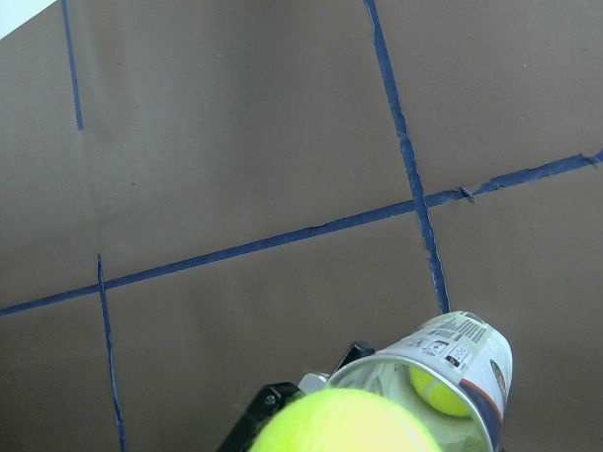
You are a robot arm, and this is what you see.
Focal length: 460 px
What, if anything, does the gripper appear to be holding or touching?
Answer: A bright yellow-green ball, apparently
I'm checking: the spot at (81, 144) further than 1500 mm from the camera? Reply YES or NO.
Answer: NO
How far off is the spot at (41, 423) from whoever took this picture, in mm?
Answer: 604 mm
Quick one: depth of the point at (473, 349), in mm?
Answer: 242 mm
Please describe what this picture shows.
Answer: A bright yellow-green ball appears at the bottom edge in front of an open white container with another such ball inside, above a brown surface marked with lines of blue tape.
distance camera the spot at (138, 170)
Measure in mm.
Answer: 546 mm
